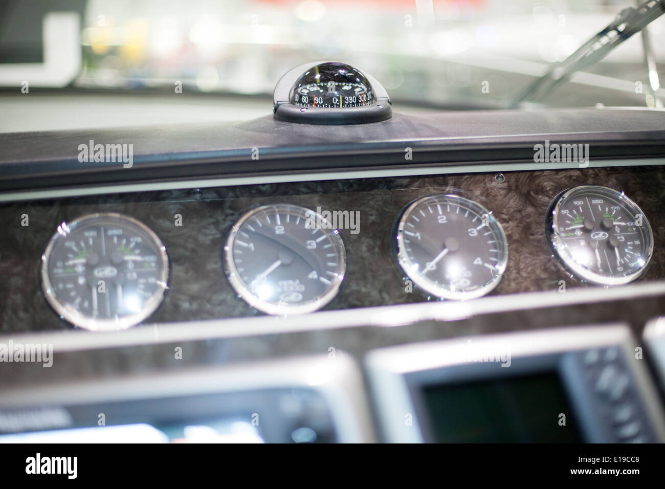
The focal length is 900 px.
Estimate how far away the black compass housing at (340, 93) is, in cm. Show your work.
Opposite edges: (273, 96), (389, 97)
True size ≈ 12.5 cm
Size in pixels = √((389 − 273)² + (97 − 96)²) = 116 px
Distance from the camera = focal length × true size ÷ size in pixels = 900 × 12.5 ÷ 116 = 97.0 cm
